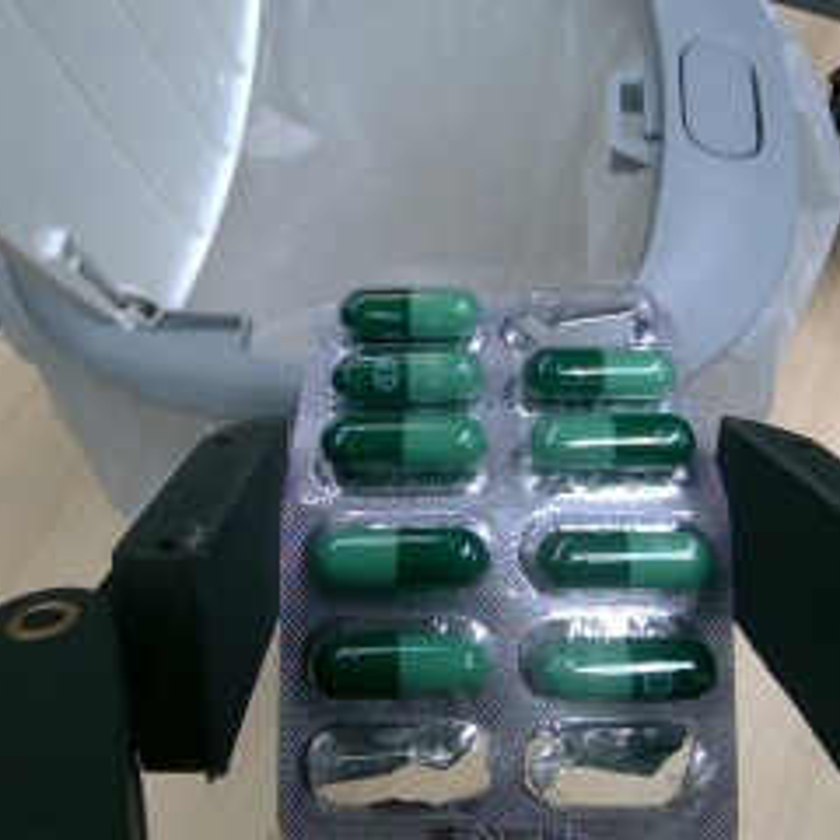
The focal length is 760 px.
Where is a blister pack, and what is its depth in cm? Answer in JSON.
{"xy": [509, 575], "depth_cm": 8.5}
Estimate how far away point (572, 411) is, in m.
0.094
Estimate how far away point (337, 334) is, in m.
0.099
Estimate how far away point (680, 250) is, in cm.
18.0
